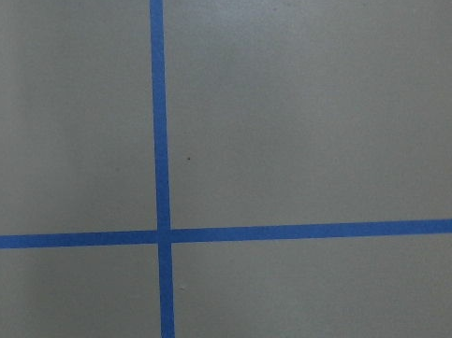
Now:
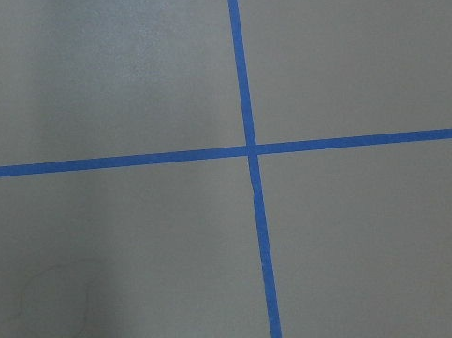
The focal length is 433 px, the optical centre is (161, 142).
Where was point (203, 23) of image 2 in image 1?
out of view
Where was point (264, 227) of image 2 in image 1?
out of view
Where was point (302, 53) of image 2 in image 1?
out of view
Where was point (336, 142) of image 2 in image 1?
out of view
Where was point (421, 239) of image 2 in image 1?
out of view
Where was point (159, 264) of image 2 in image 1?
out of view
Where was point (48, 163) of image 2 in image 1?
[445, 219]
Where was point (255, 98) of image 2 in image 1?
out of view
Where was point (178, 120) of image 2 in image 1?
out of view
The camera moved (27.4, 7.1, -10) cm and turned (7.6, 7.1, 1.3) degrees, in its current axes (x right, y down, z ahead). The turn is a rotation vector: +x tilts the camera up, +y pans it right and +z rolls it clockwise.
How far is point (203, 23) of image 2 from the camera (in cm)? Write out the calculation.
In image 1: out of view, so can't triangulate
Depth ≈ 45.2 cm
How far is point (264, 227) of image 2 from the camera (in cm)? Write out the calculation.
In image 1: out of view, so can't triangulate
Depth ≈ 41.3 cm
